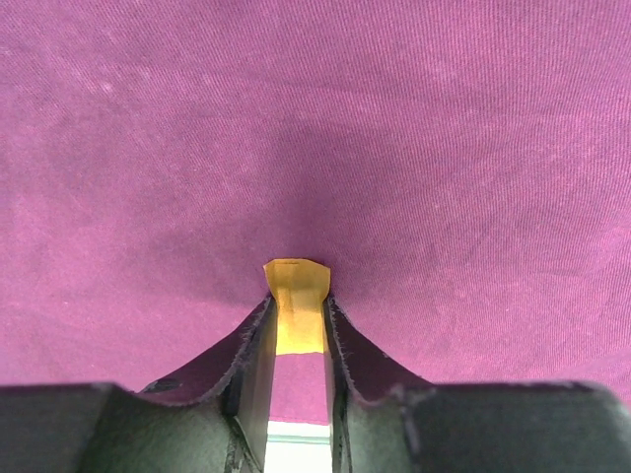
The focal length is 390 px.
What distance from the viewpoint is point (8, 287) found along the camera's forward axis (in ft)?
0.474

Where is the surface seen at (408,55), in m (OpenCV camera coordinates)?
(0.019, -0.041, 0.085)

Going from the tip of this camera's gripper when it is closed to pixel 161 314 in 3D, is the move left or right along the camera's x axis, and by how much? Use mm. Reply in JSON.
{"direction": "left", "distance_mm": 56}

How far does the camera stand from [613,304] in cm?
14.0

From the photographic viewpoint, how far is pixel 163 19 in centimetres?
8.2

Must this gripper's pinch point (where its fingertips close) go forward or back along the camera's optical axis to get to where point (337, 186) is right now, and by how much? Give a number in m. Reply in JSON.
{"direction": "back", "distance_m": 0.039}

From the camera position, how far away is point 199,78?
90 millimetres

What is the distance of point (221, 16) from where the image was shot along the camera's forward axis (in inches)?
3.19

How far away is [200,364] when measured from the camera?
0.282 feet

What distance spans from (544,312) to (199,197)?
0.132m

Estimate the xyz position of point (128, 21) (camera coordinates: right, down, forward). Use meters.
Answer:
(-0.042, -0.047, 0.082)

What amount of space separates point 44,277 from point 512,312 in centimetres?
17.6

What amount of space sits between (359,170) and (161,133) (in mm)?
53

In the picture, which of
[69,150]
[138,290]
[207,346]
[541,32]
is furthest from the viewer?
[207,346]

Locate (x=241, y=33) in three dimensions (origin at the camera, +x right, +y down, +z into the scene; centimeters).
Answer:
(-1.8, -4.5, 8.3)

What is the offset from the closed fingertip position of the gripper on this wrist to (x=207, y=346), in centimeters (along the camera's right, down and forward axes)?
(-4.2, 2.3, 2.0)

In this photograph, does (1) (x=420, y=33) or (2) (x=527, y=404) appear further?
(1) (x=420, y=33)

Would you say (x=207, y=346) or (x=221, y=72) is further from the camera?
(x=207, y=346)

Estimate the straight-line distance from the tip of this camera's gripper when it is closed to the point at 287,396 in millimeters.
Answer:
76

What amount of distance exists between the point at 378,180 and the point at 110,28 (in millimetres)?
73

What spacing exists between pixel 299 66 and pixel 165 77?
0.105 feet

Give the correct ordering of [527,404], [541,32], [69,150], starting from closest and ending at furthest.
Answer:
1. [527,404]
2. [541,32]
3. [69,150]

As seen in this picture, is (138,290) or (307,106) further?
(138,290)

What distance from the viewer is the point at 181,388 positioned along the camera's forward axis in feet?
0.227

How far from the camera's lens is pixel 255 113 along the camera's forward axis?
0.096 meters

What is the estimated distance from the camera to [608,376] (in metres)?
0.174

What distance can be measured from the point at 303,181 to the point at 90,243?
0.253 feet
